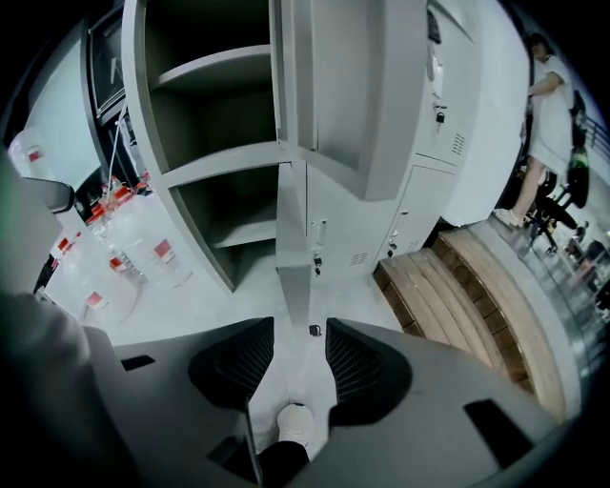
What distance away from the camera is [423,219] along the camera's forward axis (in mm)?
419

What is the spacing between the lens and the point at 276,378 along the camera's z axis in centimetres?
34.8

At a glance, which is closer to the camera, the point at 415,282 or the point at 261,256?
the point at 415,282

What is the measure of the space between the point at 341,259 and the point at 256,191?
0.490 m

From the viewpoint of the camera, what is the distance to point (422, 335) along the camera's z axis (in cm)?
31.1

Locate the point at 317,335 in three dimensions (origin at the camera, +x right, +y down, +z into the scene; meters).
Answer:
(0.053, 0.289, 0.436)

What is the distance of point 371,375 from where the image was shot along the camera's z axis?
0.048 meters

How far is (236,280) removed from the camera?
22.94 inches

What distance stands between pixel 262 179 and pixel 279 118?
45.6cm

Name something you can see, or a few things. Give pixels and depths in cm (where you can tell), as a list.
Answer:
- open locker (210, 161): 21.4 cm
- white shoe (296, 425)
- slatted wooden platform (449, 295)

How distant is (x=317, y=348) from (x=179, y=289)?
2.288 feet

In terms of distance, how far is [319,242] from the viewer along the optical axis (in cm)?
40.5

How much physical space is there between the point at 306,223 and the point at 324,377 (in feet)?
1.496

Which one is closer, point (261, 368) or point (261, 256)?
point (261, 368)

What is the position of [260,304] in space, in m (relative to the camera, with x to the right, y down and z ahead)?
(-0.155, 0.214, 0.515)

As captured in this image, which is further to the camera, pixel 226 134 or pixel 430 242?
pixel 430 242

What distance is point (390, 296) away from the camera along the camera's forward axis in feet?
1.536

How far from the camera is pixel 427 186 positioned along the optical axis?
0.338 meters
